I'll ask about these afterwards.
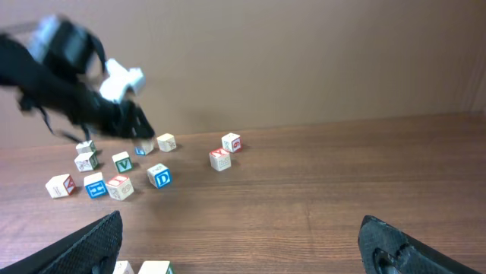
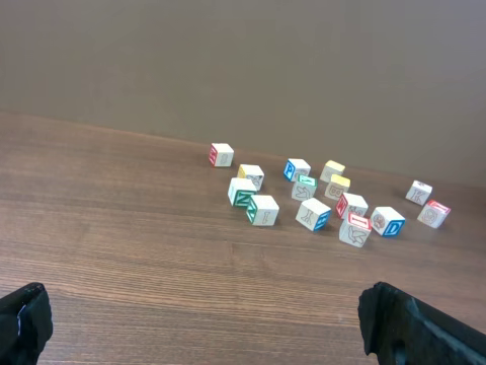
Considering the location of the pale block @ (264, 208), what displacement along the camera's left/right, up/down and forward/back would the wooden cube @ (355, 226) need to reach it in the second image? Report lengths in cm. 12.0 to the left, then 2.4 up, then 0.5 back
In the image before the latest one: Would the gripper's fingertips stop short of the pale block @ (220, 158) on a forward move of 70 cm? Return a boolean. false
